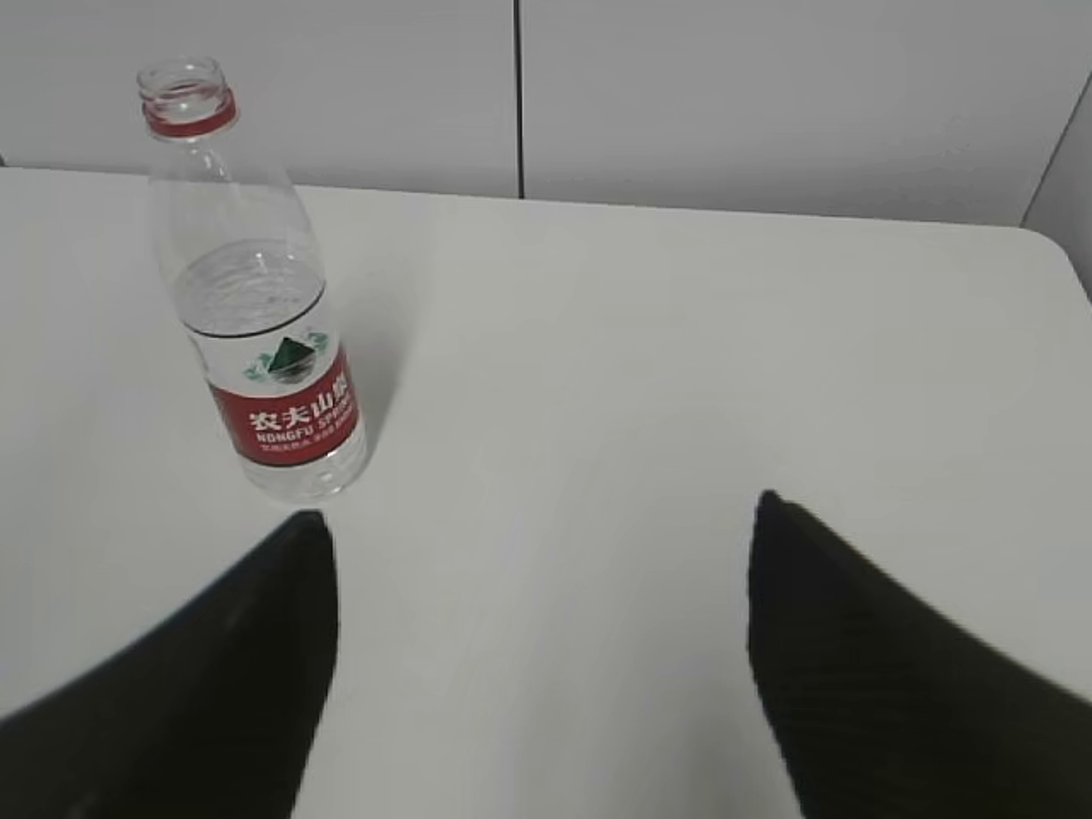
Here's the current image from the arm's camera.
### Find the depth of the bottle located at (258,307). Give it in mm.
It's 349 millimetres away.

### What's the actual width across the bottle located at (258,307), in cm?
About 6.2 centimetres across.

